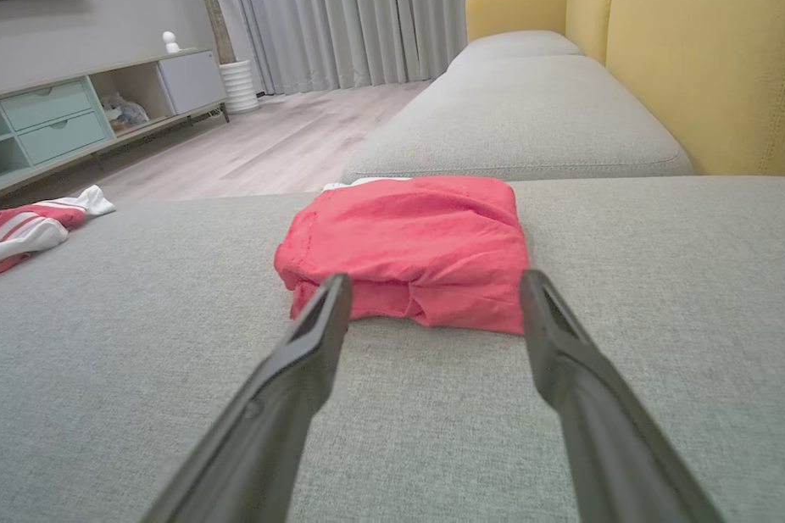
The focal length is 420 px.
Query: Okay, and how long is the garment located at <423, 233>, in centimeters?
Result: 15.8 cm
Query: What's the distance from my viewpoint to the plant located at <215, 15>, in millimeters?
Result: 3032 mm
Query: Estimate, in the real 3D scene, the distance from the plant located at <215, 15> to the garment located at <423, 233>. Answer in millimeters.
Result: 3625 mm
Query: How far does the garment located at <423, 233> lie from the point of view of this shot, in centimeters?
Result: 26.6 cm
